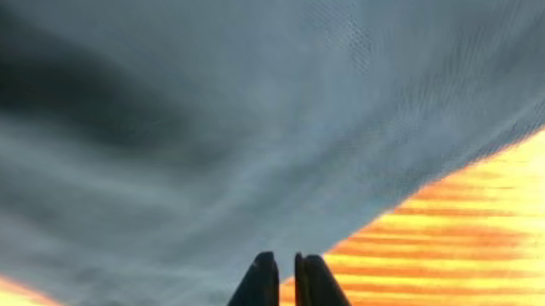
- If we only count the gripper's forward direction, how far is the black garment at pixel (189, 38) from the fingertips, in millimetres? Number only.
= 50
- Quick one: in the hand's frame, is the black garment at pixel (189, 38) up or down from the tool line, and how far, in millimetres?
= 34 up
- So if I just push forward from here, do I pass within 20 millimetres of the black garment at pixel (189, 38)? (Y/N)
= N
